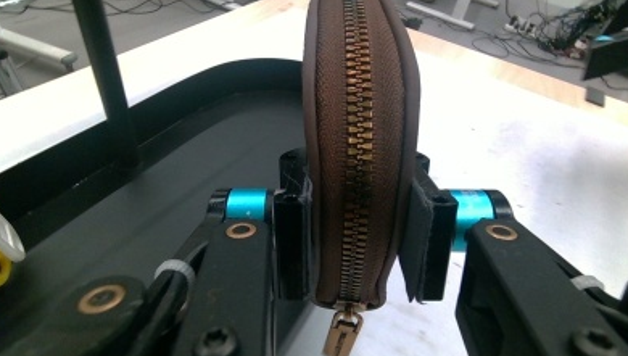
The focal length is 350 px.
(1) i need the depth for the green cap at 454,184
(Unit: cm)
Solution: no green cap visible
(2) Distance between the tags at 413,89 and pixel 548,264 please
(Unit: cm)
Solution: not in the image
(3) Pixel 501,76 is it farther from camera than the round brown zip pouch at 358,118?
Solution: yes
